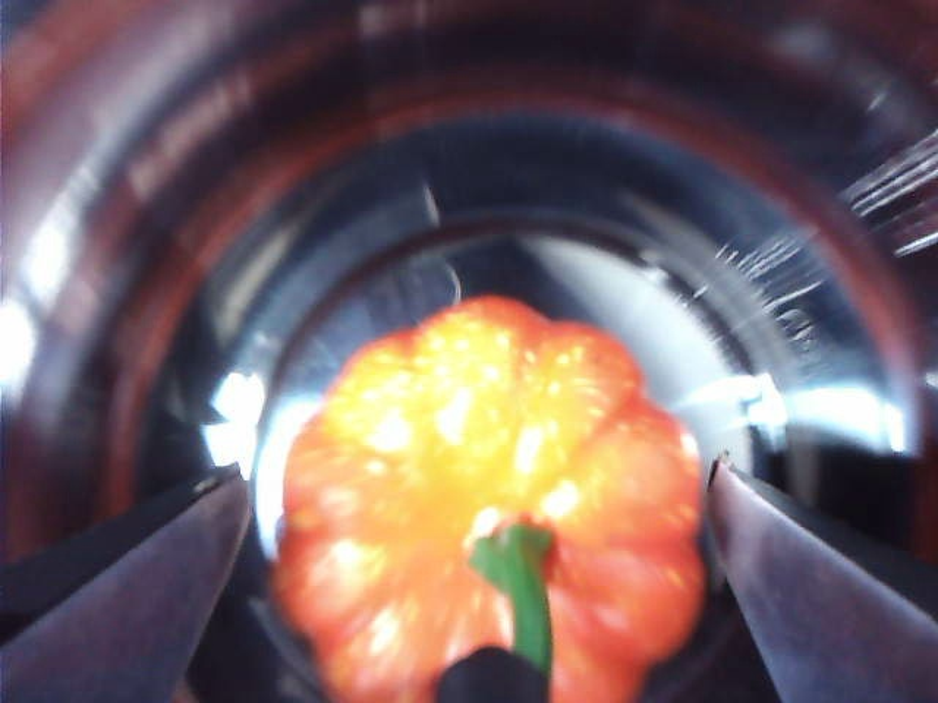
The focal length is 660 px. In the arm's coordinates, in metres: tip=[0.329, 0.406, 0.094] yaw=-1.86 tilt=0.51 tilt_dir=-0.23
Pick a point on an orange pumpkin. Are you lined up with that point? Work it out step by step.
Orange pumpkin: pixel (438, 438)
Going straight down, the gripper lands at: (480, 477)
Error right in the picture ≈ -0.006 m
Error up in the picture ≈ 0.007 m
Picture right, in the arm's axes = (cos(yaw), sin(yaw)) = (cos(-1.86), sin(-1.86)) = (-0.285, -0.958)
Picture up, in the arm's axes = (-sin(yaw), cos(yaw)) = (0.958, -0.285)
Move = error right × picture right + error up × picture up = -0.006 × (-0.285, -0.958) + 0.007 × (0.958, -0.285) = (0.008, 0.004) m
New position = tip + move = (0.329, 0.406) + (0.008, 0.004) = (0.337, 0.410) m
Length of the move = √(0.008² + 0.004²) = 0.009 m
Lined up (within 0.02 m)? 0.009 < 0.02, so yes
